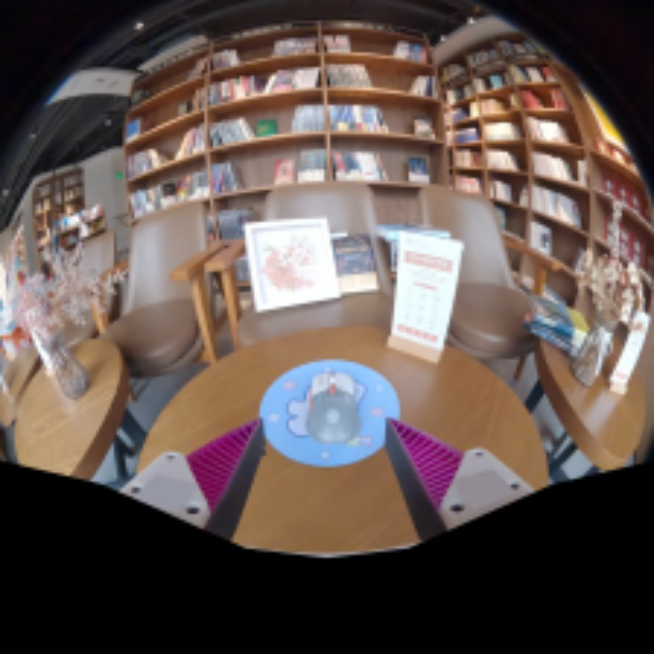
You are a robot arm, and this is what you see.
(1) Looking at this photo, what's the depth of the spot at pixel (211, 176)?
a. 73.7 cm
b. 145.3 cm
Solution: b
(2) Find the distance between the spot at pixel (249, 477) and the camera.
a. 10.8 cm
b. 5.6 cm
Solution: a
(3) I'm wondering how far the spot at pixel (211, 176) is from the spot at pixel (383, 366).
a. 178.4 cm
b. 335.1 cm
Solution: a
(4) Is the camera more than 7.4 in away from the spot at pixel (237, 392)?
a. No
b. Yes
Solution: b
